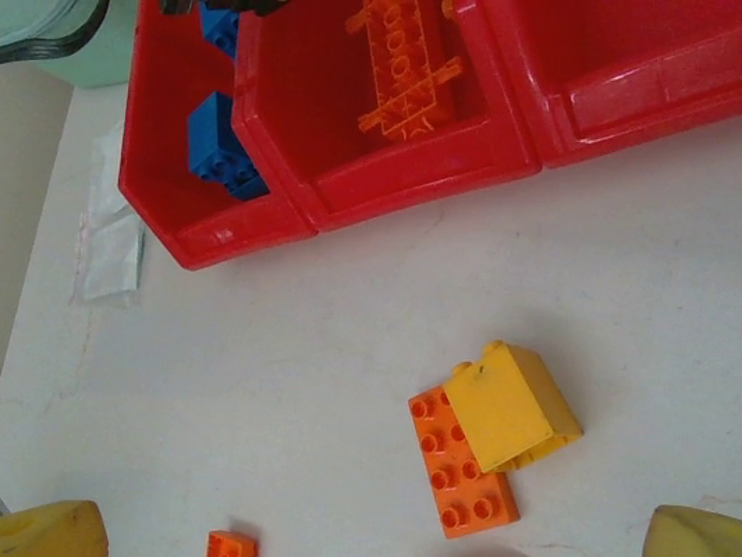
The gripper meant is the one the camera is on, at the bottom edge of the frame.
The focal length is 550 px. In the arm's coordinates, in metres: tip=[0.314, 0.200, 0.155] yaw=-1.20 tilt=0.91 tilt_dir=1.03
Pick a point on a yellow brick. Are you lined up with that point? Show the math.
Yellow brick: pixel (514, 414)
Where the gripper would land if it went straight down: (609, 489)
Gap right in the image: about -0.023 m
Gap up in the image: about 0.027 m
Image right, in the arm's axes = (cos(yaw), sin(yaw)) = (cos(-1.20), sin(-1.20)) = (0.362, -0.932)
Image up, in the arm's axes = (-sin(yaw), cos(yaw)) = (0.932, 0.362)
Move = gap right * image right + gap up * image up = -0.023 * (0.362, -0.932) + 0.027 * (0.932, 0.362) = (0.017, 0.031) m
Goal = tip + move = (0.314, 0.200) + (0.017, 0.031) = (0.331, 0.231) m
Distance to move = sqrt(0.017^2 + 0.031^2) = 0.035 m
Lined up (within 0.02 m)? 0.035 >= 0.02, so no
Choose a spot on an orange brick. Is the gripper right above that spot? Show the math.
Orange brick: pixel (474, 500)
Where the gripper would land if it went straight down: (609, 489)
Gap right in the image: about -0.049 m
Gap up in the image: about -0.005 m
Image right, in the arm's axes = (cos(yaw), sin(yaw)) = (cos(-1.20), sin(-1.20)) = (0.362, -0.932)
Image up, in the arm's axes = (-sin(yaw), cos(yaw)) = (0.932, 0.362)
Move = gap right * image right + gap up * image up = -0.049 * (0.362, -0.932) + (-0.005) * (0.932, 0.362) = (-0.022, 0.044) m
Goal = tip + move = (0.314, 0.200) + (-0.022, 0.044) = (0.292, 0.244) m
Distance to move = sqrt((-0.022)^2 + 0.044^2) = 0.049 m
Lined up (within 0.02 m)? 0.049 >= 0.02, so no
